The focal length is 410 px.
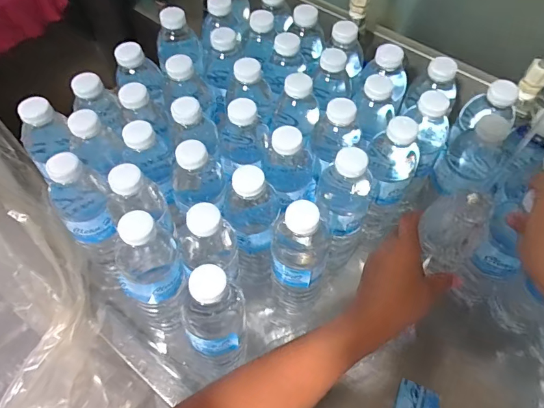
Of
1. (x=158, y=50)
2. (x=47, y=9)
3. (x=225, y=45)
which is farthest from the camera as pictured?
(x=47, y=9)

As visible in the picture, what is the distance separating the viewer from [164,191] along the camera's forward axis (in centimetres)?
46.3

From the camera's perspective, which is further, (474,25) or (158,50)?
(474,25)

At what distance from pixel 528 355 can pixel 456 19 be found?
1.766 feet

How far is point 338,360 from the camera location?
1.172 ft

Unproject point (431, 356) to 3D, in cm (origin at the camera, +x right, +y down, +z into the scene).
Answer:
(27.0, 25.9, 70.2)

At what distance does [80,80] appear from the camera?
0.460 m

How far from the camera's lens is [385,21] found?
30.42 inches

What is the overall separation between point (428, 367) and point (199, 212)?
52.3 centimetres

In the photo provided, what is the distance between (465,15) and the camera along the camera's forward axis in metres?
0.695

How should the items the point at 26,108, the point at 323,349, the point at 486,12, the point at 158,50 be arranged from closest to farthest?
the point at 323,349, the point at 26,108, the point at 158,50, the point at 486,12

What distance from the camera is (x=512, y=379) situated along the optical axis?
1.762 feet

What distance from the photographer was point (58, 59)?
1071 mm

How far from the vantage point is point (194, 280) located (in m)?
0.334

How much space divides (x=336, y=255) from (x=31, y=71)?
91.9cm

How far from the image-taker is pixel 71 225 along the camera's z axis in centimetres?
45.1

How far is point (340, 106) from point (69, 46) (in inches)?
36.62

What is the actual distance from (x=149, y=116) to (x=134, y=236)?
19.4 cm

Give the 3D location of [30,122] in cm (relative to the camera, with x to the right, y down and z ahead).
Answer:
(-26.0, -8.8, 44.4)

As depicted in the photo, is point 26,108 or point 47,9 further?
point 47,9

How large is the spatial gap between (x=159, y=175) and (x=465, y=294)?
40.5 centimetres

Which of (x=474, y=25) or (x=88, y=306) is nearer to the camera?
(x=88, y=306)

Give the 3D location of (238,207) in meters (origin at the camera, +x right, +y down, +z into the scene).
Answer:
(-0.037, 0.004, 0.451)
